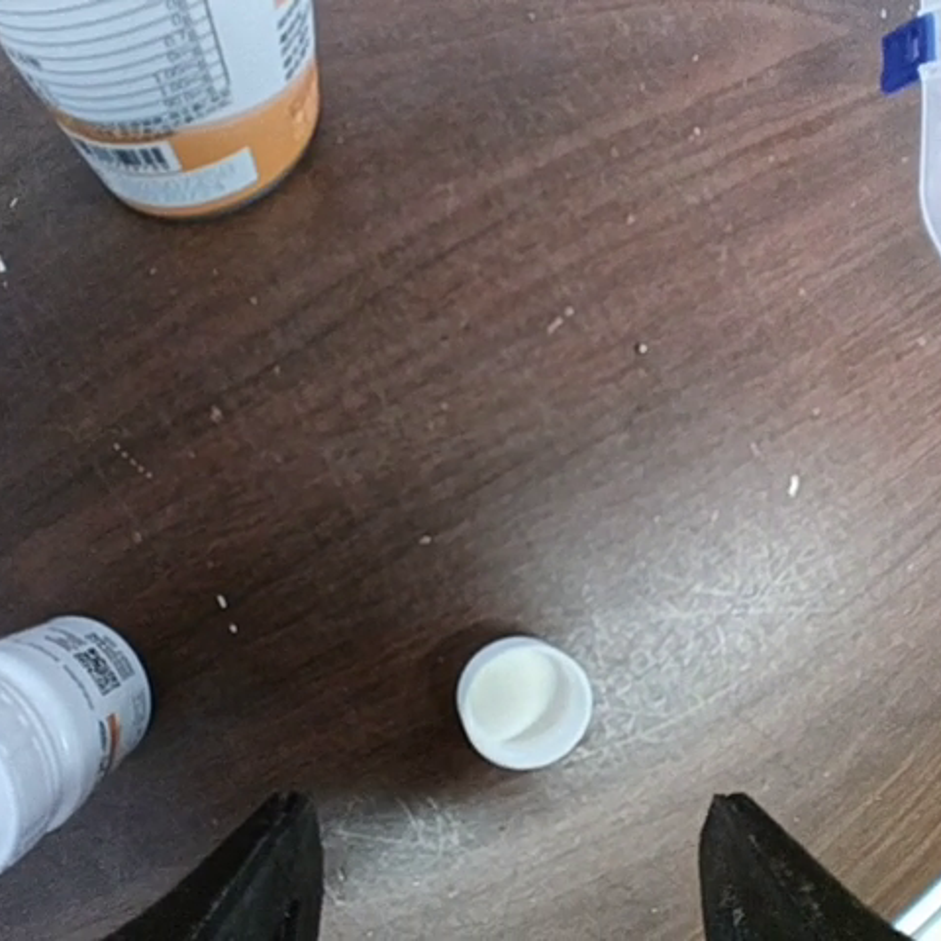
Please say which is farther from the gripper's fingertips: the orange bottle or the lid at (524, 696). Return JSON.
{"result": "orange bottle"}
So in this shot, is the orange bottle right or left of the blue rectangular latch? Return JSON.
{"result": "left"}
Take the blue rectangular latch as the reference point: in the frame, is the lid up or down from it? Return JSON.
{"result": "down"}
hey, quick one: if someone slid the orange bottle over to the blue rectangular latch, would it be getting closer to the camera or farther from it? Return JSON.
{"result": "farther"}
